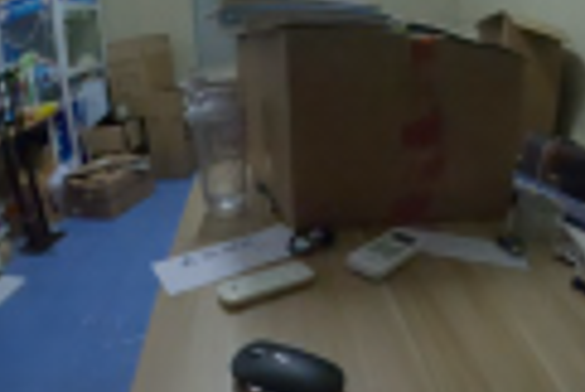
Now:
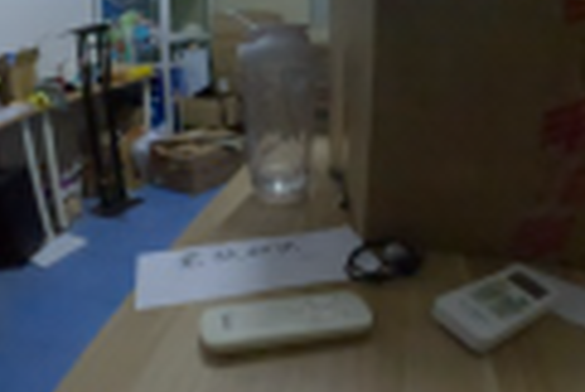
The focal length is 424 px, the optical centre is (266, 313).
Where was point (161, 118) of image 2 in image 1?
[69, 151]
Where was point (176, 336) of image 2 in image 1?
[203, 304]
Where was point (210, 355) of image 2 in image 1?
[230, 308]
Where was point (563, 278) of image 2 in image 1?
[428, 229]
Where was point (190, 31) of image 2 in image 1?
[86, 63]
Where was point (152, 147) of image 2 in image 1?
[66, 181]
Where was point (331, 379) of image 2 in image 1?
[299, 307]
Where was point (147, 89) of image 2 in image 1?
[52, 125]
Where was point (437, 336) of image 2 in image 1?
[352, 276]
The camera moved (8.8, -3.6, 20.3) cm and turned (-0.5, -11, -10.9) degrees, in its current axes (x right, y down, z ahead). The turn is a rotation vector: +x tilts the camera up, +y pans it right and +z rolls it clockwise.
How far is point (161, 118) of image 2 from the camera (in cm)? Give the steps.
Same point in image 1: (69, 151)
Lens distortion: too large to triangulate
Depth ~ 292.4 cm
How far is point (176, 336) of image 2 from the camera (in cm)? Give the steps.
Same point in image 1: (203, 304)
Lens distortion: small
Without the rotation = (203, 304) rotated by (0.5, 11, 10.9) degrees = (288, 296)
Disparity in x = 288 - 176 = 112 px
Pixels from centre = 288 - 266 = 22 px
Depth = (focal length * move right - pixels from centre * move ahead) / disparity = (424 * 8.8 - 22 * 20.3) / 112 = (3731.2 - 446.6) / 112 = 3284.6 / 112 = 29.3 cm
